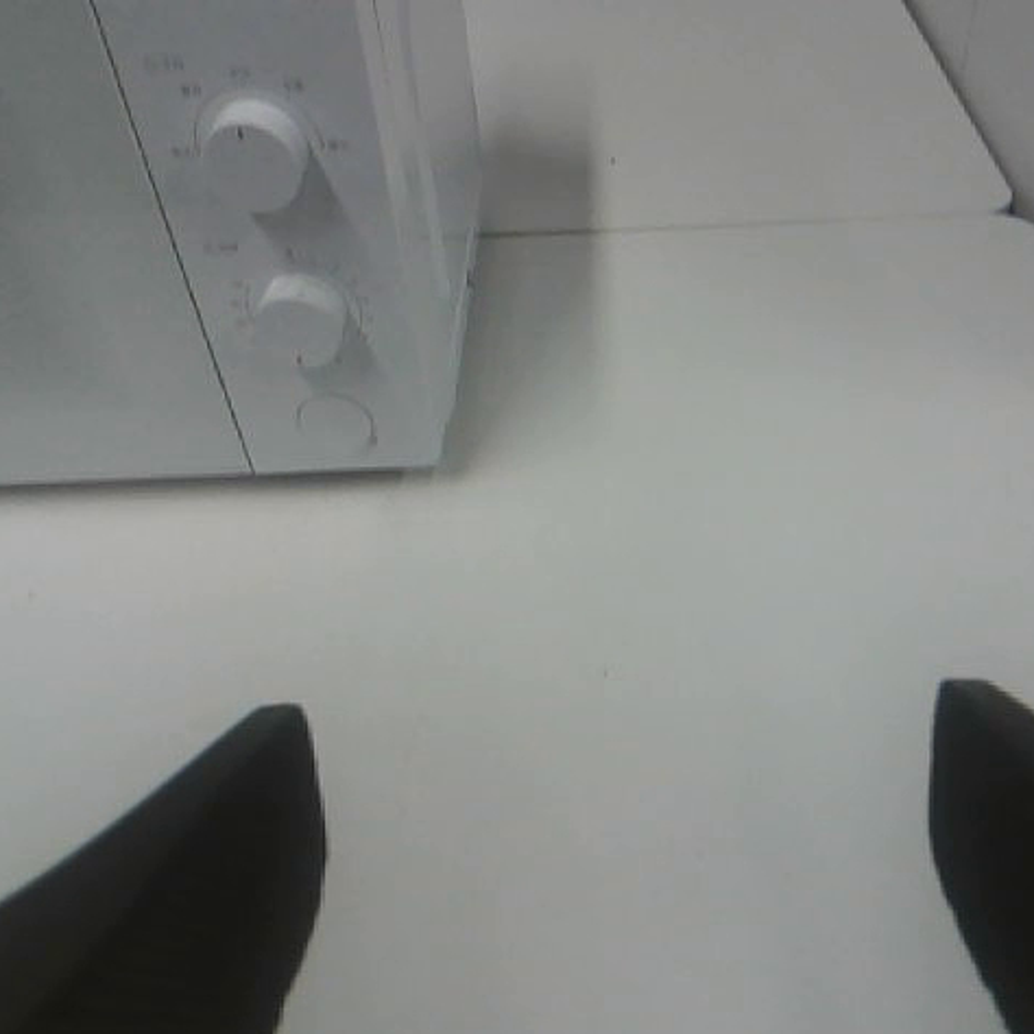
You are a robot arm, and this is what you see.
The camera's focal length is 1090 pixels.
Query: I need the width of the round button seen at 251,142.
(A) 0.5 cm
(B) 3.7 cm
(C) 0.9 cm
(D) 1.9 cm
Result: B
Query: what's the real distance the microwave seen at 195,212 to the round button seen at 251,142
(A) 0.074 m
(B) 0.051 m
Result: B
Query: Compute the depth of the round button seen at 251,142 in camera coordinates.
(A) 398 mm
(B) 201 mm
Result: A
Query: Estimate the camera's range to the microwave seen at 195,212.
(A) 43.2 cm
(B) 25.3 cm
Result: A
